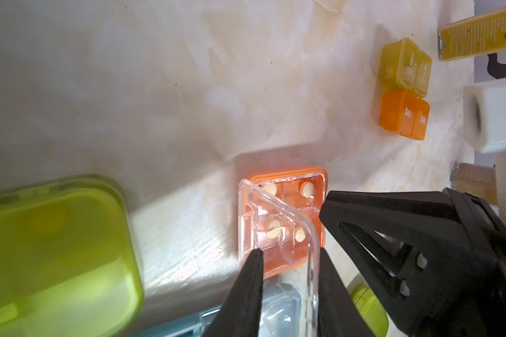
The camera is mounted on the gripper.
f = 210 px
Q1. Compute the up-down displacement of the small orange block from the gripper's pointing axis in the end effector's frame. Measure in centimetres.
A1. 2.4 centimeters up

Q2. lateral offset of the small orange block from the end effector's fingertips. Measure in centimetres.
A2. 12.4 centimeters to the right

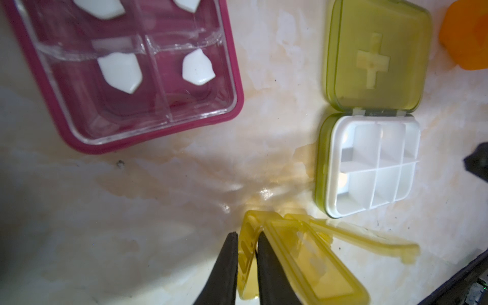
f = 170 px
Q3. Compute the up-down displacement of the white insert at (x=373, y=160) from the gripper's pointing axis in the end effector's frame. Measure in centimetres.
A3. 2.6 centimeters up

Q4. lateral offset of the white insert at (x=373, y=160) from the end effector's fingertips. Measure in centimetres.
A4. 9.2 centimeters to the right

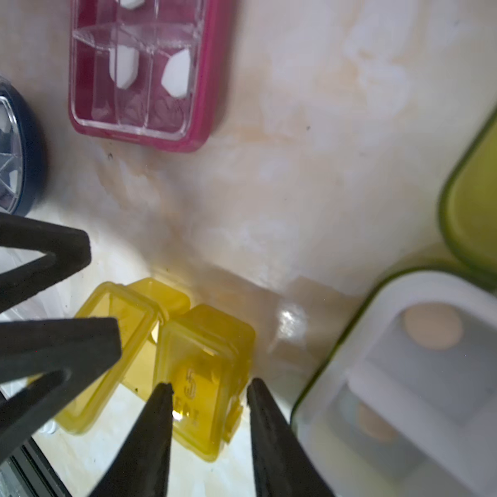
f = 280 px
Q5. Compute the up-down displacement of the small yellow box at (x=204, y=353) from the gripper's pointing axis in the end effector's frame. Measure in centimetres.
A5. 1.7 centimeters up

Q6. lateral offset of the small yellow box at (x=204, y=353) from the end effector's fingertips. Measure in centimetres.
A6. 0.3 centimeters to the left

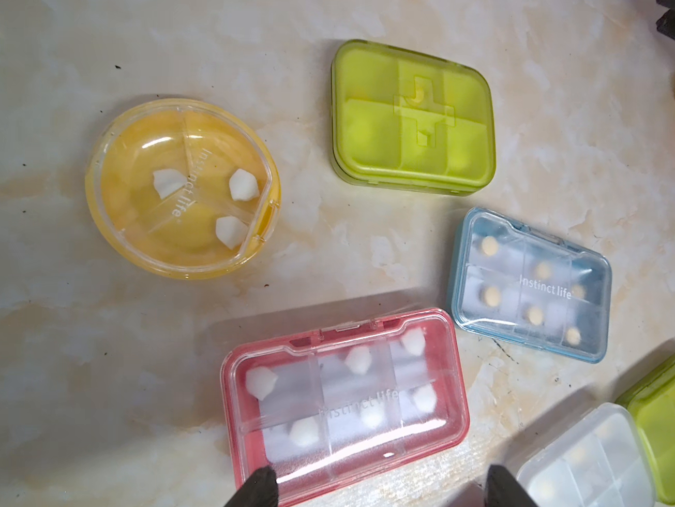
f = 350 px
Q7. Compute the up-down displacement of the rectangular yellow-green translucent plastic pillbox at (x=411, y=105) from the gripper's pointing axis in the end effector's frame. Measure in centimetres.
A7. 9.0 centimeters up

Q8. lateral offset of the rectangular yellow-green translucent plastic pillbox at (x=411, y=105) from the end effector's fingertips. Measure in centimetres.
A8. 2.1 centimeters to the right

